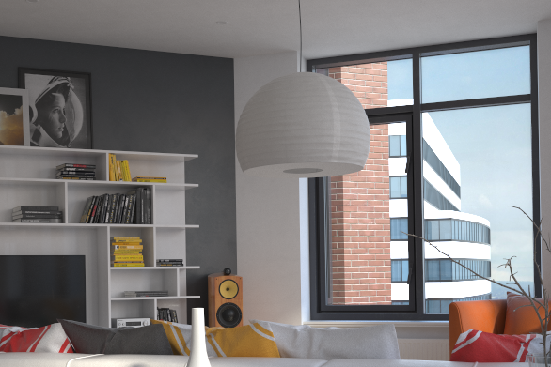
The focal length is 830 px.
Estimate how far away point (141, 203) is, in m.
6.987
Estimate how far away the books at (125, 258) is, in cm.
699.9
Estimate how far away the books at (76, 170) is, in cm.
683.1
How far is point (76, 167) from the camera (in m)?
6.825
